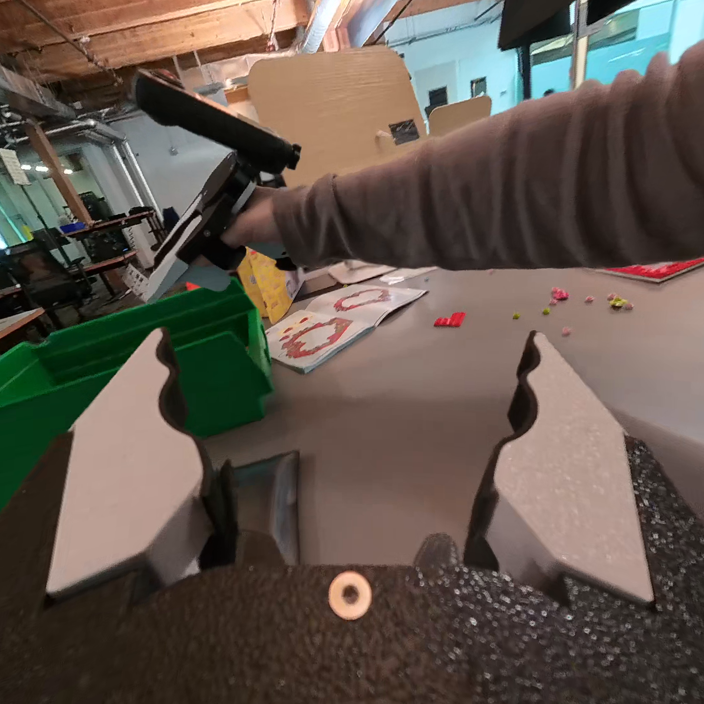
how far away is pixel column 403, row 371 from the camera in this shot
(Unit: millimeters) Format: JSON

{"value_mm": 368}

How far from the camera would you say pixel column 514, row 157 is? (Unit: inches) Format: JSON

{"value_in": 9.3}

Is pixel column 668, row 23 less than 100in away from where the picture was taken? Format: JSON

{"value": false}

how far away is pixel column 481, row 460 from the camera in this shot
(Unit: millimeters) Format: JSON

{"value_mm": 247}

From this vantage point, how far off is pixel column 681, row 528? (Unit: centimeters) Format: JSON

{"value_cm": 6.3}

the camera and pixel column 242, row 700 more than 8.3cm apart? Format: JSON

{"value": false}

